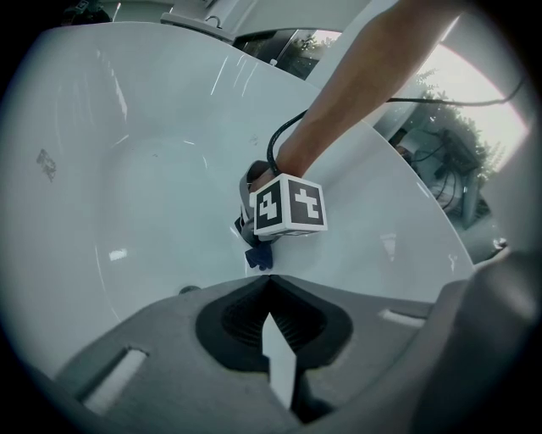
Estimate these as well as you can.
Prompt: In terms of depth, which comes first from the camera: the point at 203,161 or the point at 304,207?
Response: The point at 304,207.

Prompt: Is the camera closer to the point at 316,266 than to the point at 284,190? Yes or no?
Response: No.

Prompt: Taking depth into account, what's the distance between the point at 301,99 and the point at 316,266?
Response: 38.6 cm.

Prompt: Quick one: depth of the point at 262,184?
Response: 20.2 cm.

